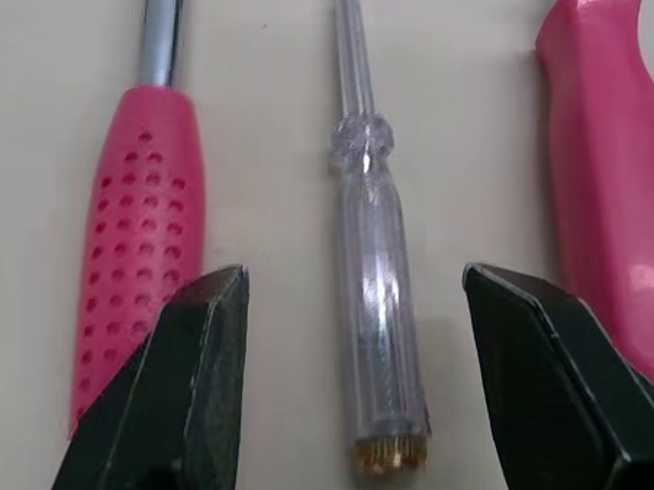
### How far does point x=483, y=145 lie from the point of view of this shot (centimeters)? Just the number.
13.8

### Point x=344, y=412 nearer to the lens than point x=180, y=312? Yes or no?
no

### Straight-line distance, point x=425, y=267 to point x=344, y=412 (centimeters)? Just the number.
3.6

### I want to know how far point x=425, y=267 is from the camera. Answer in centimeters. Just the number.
12.5

